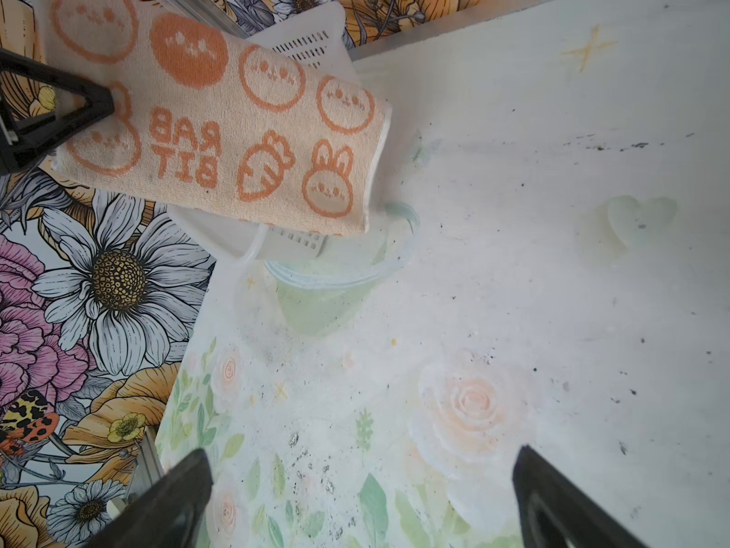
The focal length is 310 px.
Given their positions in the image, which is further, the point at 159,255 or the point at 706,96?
the point at 159,255

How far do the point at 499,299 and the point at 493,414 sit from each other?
80 millimetres

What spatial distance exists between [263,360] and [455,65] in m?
0.401

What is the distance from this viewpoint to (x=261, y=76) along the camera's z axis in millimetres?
246

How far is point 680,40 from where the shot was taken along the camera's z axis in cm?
21.1

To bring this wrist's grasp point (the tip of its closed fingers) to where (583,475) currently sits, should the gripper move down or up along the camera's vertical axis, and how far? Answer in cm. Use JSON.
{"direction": "down", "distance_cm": 5.9}

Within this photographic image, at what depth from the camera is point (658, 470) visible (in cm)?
16.4

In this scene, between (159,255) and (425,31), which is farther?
(159,255)

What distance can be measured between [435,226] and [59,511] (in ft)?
2.744

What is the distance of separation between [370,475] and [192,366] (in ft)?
1.417

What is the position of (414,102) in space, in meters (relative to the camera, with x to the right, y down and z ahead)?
(0.056, -0.177, 0.353)

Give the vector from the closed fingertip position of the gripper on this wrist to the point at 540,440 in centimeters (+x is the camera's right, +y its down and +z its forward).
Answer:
(11.9, 4.8, 10.8)

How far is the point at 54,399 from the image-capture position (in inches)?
20.27

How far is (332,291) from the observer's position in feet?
1.194

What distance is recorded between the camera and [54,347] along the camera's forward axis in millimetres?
503

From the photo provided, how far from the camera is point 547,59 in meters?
0.267

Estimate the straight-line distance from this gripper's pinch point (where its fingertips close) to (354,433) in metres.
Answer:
0.222

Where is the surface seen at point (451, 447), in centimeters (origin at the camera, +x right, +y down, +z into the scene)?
(6.8, 12.7, 23.4)

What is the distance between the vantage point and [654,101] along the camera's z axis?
212 mm

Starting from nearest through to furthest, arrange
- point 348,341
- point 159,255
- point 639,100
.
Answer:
point 639,100
point 348,341
point 159,255

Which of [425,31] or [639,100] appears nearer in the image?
[639,100]

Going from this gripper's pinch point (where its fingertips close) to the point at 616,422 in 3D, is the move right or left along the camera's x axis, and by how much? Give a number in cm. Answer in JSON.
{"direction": "right", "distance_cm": 15.1}

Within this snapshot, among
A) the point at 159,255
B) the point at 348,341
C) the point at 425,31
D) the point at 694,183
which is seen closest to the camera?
the point at 694,183

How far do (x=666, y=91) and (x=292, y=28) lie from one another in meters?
0.351

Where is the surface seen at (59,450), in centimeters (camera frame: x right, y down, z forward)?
(-55.3, 30.0, 53.4)

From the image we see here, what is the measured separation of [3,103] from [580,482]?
15.84 inches

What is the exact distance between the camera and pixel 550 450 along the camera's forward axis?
19.6 cm
